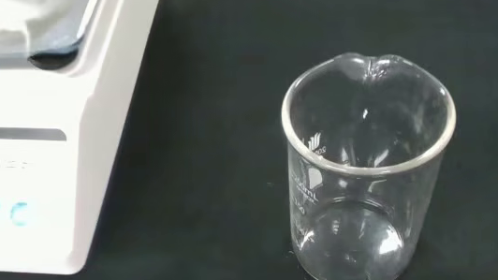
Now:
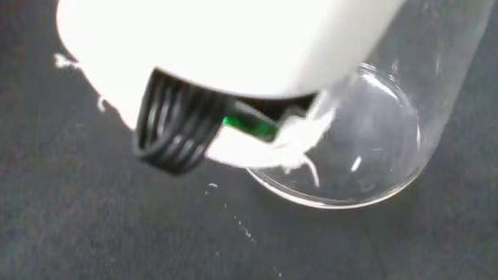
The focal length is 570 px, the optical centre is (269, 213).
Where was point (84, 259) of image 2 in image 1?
out of view
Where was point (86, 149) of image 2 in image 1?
[220, 225]
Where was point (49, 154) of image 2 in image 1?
[200, 228]
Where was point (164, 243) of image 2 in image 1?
out of view
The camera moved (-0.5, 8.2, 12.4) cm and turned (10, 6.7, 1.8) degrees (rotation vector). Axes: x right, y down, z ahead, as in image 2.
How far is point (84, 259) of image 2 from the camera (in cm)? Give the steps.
Same point in image 1: out of view, so can't triangulate
Estimated depth ≈ 15.2 cm
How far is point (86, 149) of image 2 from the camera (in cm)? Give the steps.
Same point in image 1: (220, 225)
Lens distortion: small
With the camera's turn undone = (220, 225) rotated by (-10, -6.7, -1.8) degrees = (152, 330)
Disparity in y = 330 − 149 = 181 px
Pixels from centre = 330 − 213 = 117 px
Depth = (focal length × move down − pixels from centre × move ahead) / disparity = (570 × 8.2 − 117 × 12.4) / 181 = (4674 − 1450.8) / 181 = 3223.2 / 181 = 17.8 cm
